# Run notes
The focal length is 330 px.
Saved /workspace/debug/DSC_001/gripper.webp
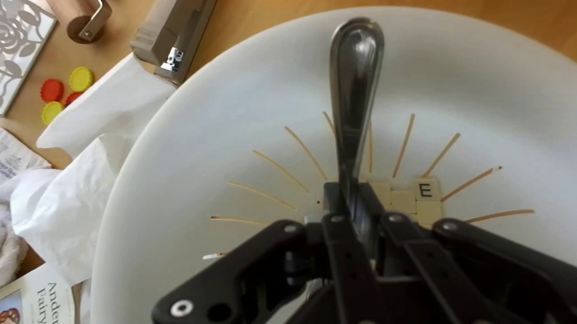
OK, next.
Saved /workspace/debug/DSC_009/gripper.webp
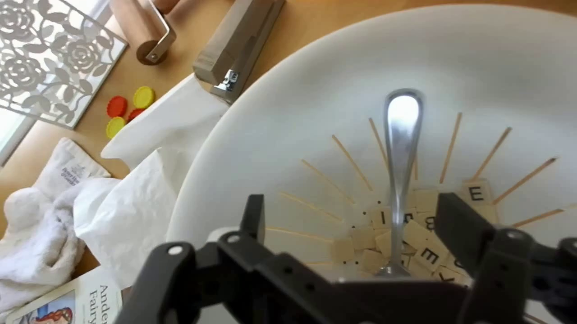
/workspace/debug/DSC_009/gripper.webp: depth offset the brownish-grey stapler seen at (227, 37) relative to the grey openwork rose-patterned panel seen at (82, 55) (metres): -0.12
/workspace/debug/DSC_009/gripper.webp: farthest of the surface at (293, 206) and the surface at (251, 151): surface at (293, 206)
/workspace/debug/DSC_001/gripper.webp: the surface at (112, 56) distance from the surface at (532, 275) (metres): 0.47
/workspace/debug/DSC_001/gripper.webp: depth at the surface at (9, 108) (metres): 0.47
